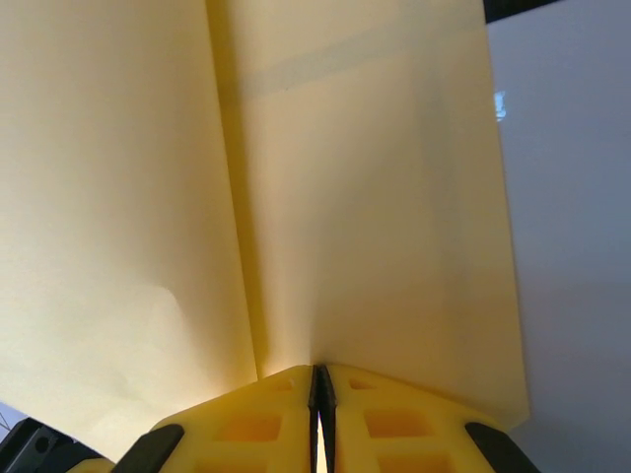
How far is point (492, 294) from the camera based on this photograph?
0.064 meters

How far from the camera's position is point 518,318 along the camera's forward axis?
2.48 inches

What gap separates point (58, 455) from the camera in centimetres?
13.6

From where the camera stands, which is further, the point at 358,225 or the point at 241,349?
the point at 241,349

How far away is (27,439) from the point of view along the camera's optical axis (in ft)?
0.511

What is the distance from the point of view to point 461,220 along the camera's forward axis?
62mm

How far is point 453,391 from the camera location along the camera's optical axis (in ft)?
0.248

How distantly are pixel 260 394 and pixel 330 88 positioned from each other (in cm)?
5.9

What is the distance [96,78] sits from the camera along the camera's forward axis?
87 mm

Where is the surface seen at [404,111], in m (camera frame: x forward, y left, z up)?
(0.061, -0.014, 0.020)

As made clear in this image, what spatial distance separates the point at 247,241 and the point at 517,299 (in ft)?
0.192

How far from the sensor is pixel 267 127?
0.254ft

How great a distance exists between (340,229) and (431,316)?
2.4cm

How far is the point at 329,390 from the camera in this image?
3.01 inches

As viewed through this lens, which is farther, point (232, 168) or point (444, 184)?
point (232, 168)

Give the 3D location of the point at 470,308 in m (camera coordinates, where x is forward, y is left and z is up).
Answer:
(0.068, -0.027, -0.012)

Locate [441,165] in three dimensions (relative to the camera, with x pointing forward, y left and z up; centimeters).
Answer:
(6.1, -2.0, 1.2)

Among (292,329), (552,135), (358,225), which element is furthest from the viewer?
(292,329)

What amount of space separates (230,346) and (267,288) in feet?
0.077

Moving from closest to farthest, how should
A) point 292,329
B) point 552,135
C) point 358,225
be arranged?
point 552,135 → point 358,225 → point 292,329

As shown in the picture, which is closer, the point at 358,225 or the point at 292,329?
the point at 358,225

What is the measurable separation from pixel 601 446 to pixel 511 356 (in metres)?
0.020

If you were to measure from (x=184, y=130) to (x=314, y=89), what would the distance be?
0.113ft
